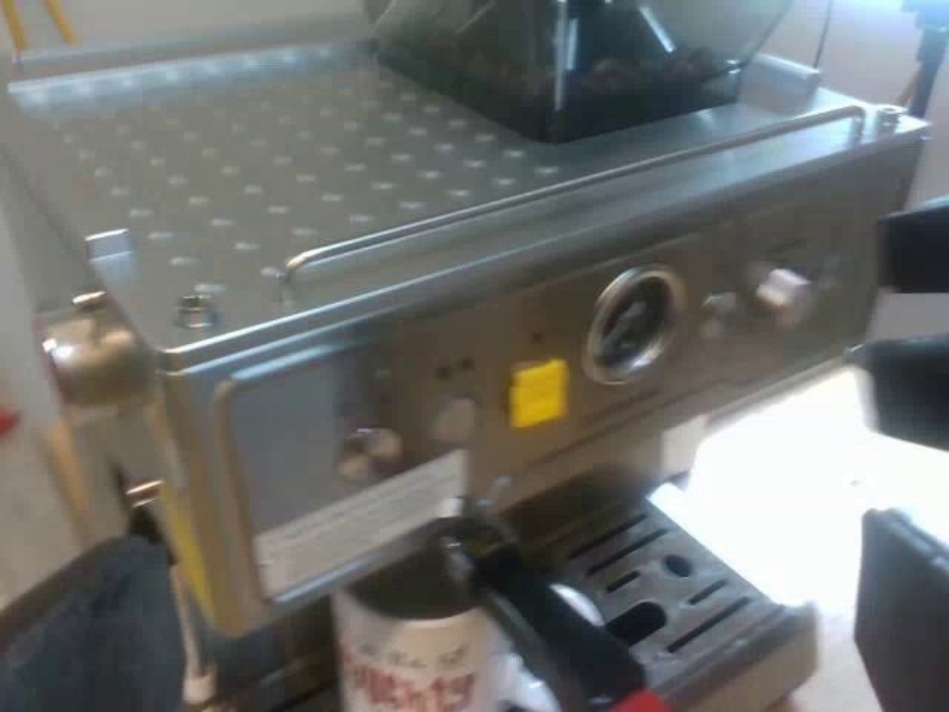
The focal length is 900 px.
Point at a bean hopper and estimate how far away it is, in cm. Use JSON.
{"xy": [593, 52], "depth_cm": 31.2}
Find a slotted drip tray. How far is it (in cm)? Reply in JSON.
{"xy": [697, 594], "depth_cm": 49.6}
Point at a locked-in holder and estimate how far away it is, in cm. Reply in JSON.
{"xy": [541, 623], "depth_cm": 30.1}
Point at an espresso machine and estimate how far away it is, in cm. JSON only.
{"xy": [445, 341], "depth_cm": 25.0}
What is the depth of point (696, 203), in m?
0.29
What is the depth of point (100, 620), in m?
0.10
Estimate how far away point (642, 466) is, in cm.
55.5
